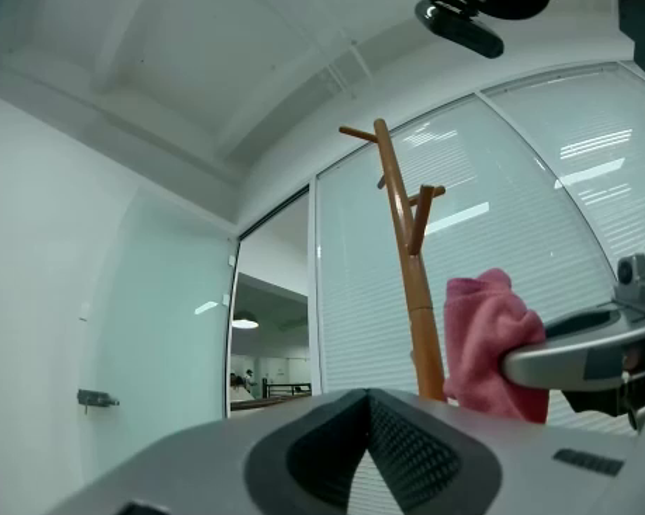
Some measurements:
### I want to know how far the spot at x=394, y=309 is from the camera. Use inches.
The estimated depth of the spot at x=394, y=309 from the camera is 26.2 inches.

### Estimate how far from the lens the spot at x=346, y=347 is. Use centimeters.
The distance from the camera to the spot at x=346, y=347 is 72.7 centimeters.

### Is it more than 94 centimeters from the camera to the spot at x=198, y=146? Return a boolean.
true

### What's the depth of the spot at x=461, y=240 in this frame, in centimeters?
The distance from the camera to the spot at x=461, y=240 is 58.6 centimeters.

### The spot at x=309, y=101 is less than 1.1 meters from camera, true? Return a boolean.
false

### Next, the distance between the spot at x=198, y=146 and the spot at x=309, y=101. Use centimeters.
Straight-line distance, the spot at x=198, y=146 to the spot at x=309, y=101: 107.6 centimeters.

